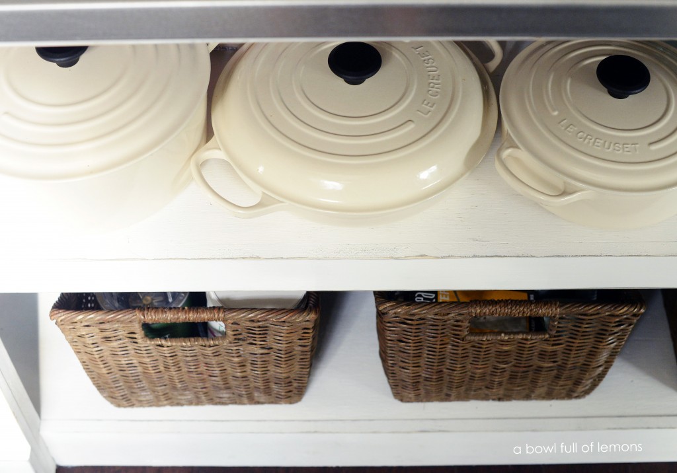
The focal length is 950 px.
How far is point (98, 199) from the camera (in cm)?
97.9
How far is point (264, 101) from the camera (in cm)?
99.3
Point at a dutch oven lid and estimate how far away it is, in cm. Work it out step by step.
Location: (354, 120)
Endpoints: (212, 118), (494, 120)
Size in the image = √((494 - 212)² + (120 - 118)²) = 282 px
Real size ≈ 29.1 cm
Distance = focal length × real size / size in the image = 950 × 29.1 / 282 = 98.0 cm
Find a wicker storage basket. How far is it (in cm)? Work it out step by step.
Location: (196, 360)
Endpoints: (73, 348), (310, 360)
Size in the image = √((310 - 73)² + (360 - 348)²) = 237 px
Real size ≈ 30.1 cm
Distance = focal length × real size / size in the image = 950 × 30.1 / 237 = 120.7 cm
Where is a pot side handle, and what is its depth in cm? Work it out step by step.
Location: (529, 188)
Endpoints: (496, 159), (589, 198)
Size in the image = √((589 - 496)² + (198 - 159)²) = 101 px
Real size ≈ 10.5 cm
Distance = focal length × real size / size in the image = 950 × 10.5 / 101 = 98.8 cm
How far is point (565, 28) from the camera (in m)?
0.757
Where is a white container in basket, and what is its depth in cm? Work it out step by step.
Location: (250, 303)
Endpoints: (207, 306), (305, 293)
Size in the image = √((305 - 207)² + (306 - 293)²) = 99 px
Real size ≈ 12.2 cm
Distance = focal length × real size / size in the image = 950 × 12.2 / 99 = 117.1 cm
